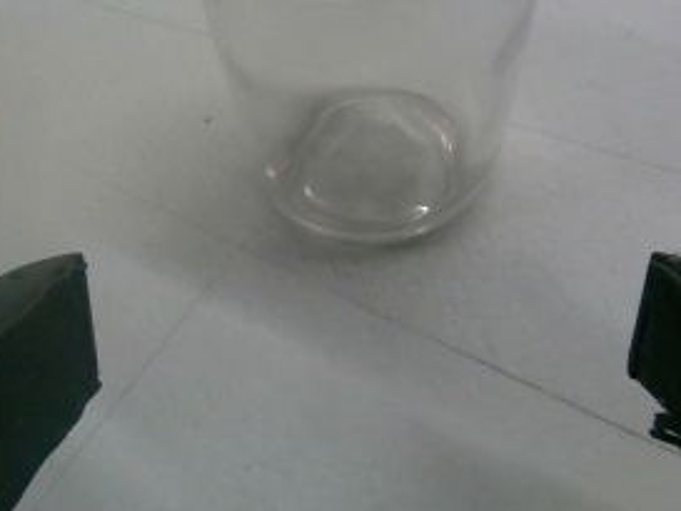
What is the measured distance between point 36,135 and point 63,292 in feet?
0.588

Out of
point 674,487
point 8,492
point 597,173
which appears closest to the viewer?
point 8,492

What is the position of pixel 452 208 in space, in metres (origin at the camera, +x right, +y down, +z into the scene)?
(0.037, -0.016, 0.184)

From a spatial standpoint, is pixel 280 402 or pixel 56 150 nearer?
pixel 280 402

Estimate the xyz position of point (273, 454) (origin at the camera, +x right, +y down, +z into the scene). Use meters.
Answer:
(-0.018, 0.053, 0.145)

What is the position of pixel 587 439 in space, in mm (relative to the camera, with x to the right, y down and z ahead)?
(62, 47, 142)

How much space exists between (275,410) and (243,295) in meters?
0.039

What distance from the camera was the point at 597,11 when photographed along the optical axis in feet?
0.777

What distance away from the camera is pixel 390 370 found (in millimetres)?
155

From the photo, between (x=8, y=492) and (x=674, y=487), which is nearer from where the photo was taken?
(x=8, y=492)

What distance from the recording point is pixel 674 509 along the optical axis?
13.2 cm

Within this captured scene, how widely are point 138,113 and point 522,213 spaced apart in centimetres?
16.0

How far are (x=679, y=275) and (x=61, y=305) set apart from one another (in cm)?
9.2

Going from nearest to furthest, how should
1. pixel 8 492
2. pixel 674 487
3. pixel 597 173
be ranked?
pixel 8 492, pixel 674 487, pixel 597 173

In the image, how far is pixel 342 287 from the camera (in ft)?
0.562

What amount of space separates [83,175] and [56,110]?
4.7 centimetres

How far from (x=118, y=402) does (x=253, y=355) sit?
41 mm

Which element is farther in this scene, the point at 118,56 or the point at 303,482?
the point at 118,56

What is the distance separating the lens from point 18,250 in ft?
0.620

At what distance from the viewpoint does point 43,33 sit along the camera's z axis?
266mm

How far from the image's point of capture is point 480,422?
146 millimetres

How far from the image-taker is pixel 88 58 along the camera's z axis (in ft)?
0.822

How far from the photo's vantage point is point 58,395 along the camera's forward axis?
3.01 inches
